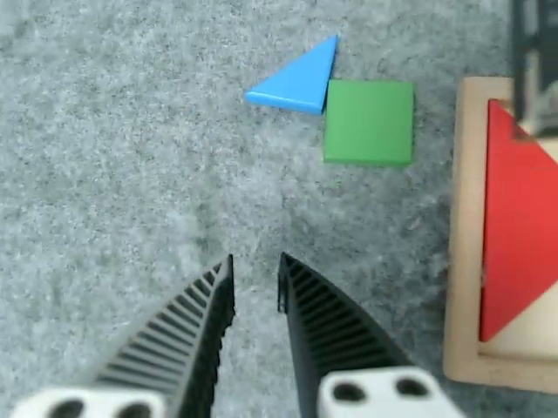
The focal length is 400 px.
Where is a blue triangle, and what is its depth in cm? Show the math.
Location: (296, 80)
Opposite edges: (289, 63), (321, 113)
Apparent size = √((321 - 289)² + (113 - 63)²) = 59 px
Real size ≈ 2.2 cm
Depth = focal length · real size / apparent size = 400 · 2.2 / 59 = 14.9 cm
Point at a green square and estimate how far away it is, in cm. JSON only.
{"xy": [368, 122], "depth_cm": 14.2}
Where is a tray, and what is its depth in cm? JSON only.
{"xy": [462, 226], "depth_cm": 13.7}
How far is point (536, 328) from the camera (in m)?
0.140
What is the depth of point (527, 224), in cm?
13.5
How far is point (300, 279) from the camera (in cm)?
11.2
